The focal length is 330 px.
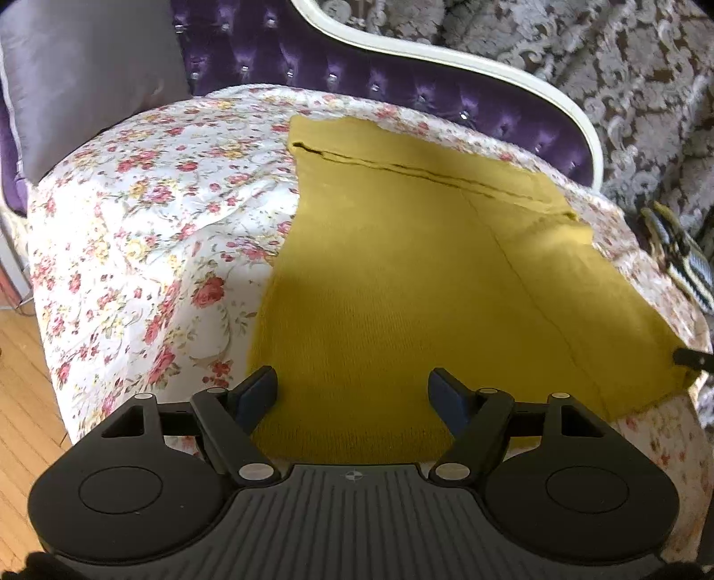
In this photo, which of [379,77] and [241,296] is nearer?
[241,296]

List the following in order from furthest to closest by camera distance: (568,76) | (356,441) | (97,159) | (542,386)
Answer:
(568,76)
(97,159)
(542,386)
(356,441)

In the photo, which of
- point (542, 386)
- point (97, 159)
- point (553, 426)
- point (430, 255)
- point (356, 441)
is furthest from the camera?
point (97, 159)

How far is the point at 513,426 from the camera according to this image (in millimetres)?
85

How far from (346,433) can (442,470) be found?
8.0 centimetres

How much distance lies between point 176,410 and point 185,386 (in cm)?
5.6

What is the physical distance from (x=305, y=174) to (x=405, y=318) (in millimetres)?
184

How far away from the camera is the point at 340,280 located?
0.203 metres

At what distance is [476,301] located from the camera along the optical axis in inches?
8.59

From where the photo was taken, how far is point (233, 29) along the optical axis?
18.63 inches

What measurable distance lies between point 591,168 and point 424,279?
68.8 centimetres

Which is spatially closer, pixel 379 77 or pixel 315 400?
pixel 315 400

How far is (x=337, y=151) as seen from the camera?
357mm

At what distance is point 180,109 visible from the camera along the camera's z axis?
41.6 cm

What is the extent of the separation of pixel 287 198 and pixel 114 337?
7.41 inches

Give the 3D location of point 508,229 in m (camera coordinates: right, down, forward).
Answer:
(0.167, -0.073, 0.321)

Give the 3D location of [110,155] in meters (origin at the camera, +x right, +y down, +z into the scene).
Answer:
(-0.295, -0.174, 0.297)

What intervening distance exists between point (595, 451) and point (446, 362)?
0.382ft

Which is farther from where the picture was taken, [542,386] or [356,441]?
[542,386]

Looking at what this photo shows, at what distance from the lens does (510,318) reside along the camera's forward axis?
213mm

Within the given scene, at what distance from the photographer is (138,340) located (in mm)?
214

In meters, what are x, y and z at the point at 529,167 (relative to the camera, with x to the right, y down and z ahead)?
(0.334, -0.246, 0.528)

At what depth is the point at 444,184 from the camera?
369 mm
